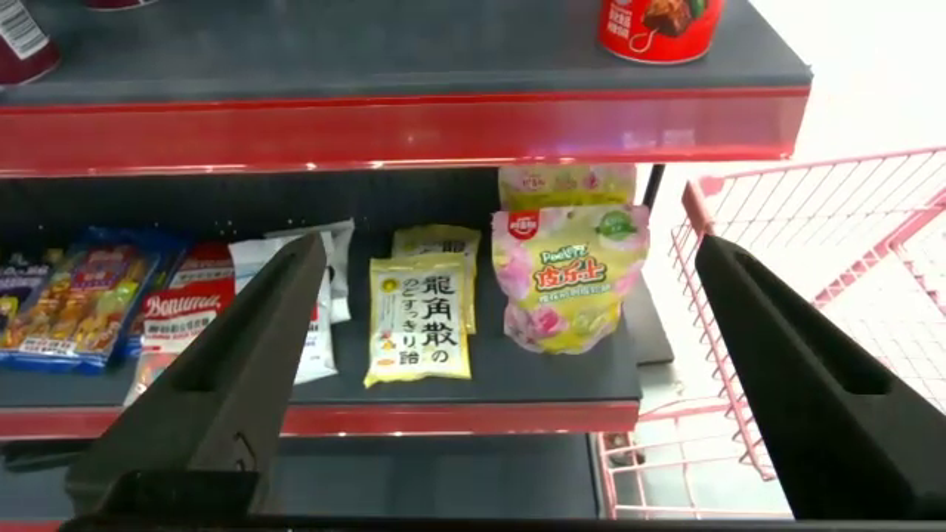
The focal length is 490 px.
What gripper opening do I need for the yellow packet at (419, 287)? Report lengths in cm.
11.8 cm
